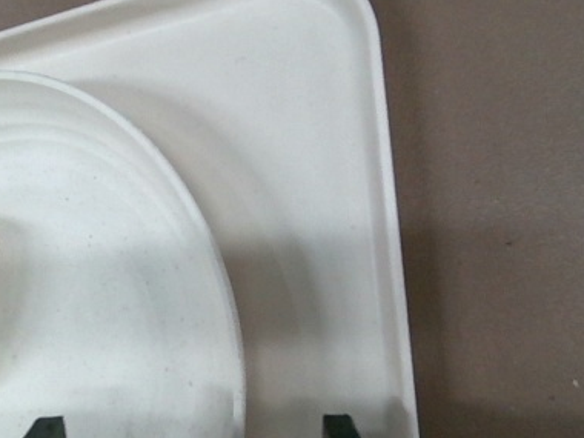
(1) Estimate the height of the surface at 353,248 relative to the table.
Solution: Approx. 0.000 m.
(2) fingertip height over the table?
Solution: Approx. 0.027 m.
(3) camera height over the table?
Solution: Approx. 0.176 m.
